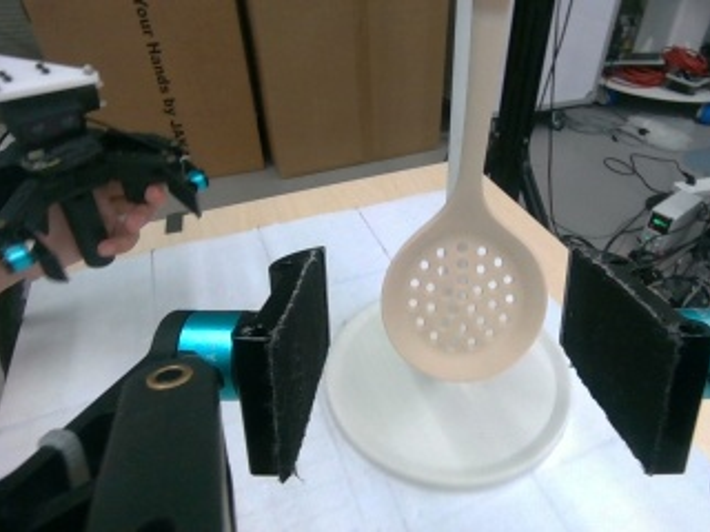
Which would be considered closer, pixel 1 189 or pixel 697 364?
pixel 697 364

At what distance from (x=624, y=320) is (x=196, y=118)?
2.014 meters

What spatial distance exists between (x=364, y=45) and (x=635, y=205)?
1216 mm

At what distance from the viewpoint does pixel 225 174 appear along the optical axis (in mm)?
2061

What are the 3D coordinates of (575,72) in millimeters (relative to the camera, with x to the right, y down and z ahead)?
(1088, -958, 2280)

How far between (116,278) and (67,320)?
6.8 centimetres

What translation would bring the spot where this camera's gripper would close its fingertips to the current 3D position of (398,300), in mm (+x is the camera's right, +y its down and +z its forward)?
(8, 15, 182)

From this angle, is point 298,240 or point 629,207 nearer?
point 298,240

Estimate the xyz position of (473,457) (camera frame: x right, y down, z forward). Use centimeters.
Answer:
(8.6, 13.9, 34.2)

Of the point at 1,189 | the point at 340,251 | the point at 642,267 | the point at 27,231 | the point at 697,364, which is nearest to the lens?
the point at 697,364

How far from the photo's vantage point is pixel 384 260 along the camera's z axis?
547mm

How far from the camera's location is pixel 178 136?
1917 mm

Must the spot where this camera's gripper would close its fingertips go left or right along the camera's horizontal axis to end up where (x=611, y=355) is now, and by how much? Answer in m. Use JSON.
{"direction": "right", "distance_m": 0.027}

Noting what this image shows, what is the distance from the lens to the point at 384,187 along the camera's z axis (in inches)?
27.77

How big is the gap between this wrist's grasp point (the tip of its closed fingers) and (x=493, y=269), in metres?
0.187

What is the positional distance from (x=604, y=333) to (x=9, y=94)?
0.372m

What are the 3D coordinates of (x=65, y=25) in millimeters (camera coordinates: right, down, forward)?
(-914, -765, 1604)

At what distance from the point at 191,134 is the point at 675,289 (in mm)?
1779

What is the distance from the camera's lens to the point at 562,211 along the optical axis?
176.5 cm

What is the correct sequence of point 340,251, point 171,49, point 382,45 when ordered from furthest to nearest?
point 382,45
point 171,49
point 340,251

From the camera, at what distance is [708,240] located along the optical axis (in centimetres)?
142.7

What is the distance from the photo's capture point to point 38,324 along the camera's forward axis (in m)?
0.501

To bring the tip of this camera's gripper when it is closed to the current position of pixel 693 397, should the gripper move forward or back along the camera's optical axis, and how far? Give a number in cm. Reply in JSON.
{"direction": "back", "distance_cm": 4.5}

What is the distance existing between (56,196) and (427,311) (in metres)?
0.264

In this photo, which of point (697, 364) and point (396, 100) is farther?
point (396, 100)

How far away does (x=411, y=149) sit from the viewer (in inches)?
86.99

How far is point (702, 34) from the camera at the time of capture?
2425 millimetres
